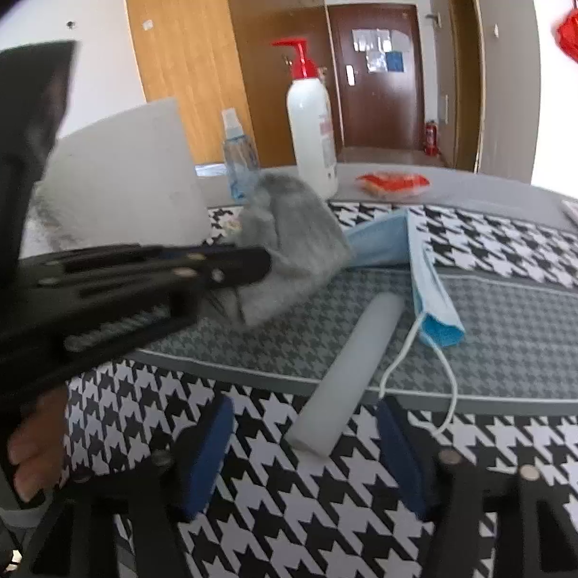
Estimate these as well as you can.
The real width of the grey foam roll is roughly 2 cm.
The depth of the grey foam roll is 13 cm.
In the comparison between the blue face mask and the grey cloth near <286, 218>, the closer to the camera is the grey cloth.
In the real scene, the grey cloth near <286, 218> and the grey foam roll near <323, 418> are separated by 10 cm, point to point.
